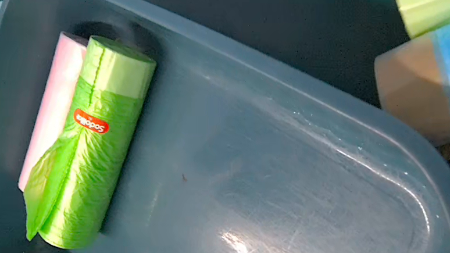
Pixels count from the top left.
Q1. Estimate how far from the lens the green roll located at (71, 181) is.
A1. 28.3 cm

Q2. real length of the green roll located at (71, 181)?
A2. 14.8 cm

